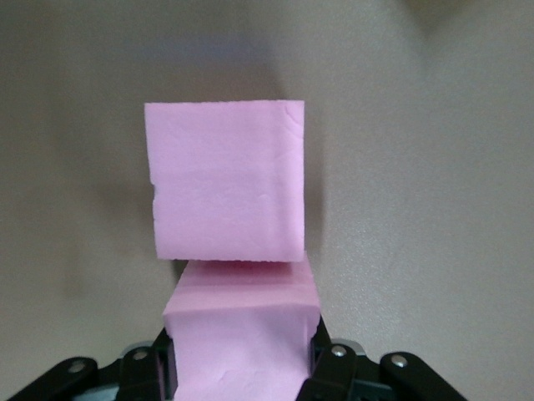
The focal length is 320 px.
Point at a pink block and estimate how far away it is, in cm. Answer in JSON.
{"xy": [227, 164], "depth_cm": 12.3}
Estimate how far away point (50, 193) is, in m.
0.19
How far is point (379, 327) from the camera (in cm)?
19.6
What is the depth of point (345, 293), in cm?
19.3
